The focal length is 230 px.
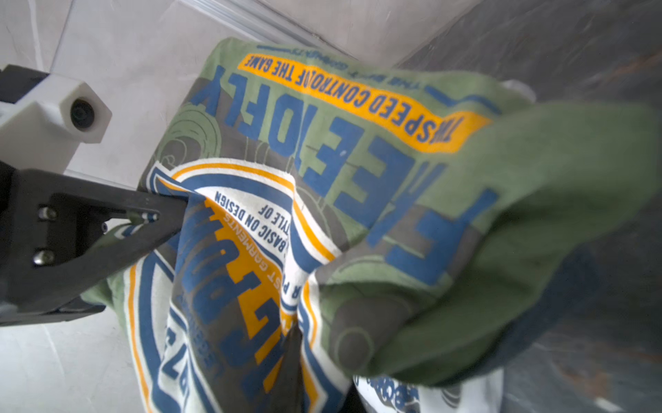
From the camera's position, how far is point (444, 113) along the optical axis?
63mm

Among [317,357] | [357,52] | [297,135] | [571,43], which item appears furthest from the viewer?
[357,52]

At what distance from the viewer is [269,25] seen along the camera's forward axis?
36.7 centimetres

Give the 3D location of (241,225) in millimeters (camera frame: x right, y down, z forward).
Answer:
(-36, 9, 111)

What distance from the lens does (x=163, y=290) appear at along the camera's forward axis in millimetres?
118

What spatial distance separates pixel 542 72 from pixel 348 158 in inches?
7.08

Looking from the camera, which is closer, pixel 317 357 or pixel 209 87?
pixel 317 357

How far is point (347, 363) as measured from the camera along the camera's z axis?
0.053 meters

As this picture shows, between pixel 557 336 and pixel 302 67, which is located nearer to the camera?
pixel 302 67

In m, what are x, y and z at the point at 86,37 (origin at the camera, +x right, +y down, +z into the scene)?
(-0.311, -0.214, 0.312)

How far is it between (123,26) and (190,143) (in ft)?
1.108

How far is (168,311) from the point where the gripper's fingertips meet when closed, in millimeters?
72

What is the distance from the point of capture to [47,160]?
5.75 inches

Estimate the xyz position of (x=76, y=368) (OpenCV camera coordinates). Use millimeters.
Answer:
(-342, 216, 329)

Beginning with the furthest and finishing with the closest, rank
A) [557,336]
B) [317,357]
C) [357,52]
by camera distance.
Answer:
[357,52] > [557,336] > [317,357]

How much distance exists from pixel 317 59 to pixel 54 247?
147 millimetres

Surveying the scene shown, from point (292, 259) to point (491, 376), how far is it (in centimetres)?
15.0

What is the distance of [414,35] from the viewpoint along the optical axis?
12.54 inches

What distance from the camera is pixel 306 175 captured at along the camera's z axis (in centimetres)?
8.3

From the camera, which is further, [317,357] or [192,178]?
[192,178]

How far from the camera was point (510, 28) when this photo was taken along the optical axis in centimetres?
18.8

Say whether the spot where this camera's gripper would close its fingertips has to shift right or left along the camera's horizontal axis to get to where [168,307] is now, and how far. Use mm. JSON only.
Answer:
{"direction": "left", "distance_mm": 71}

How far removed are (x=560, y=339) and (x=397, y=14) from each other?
0.346 meters

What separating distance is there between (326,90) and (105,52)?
411mm

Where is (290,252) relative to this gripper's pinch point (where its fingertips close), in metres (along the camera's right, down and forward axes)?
(-0.008, -0.035, -0.012)

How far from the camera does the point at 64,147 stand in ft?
0.506

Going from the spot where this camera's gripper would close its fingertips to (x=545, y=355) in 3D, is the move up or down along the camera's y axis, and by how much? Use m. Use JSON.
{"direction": "down", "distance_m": 0.022}
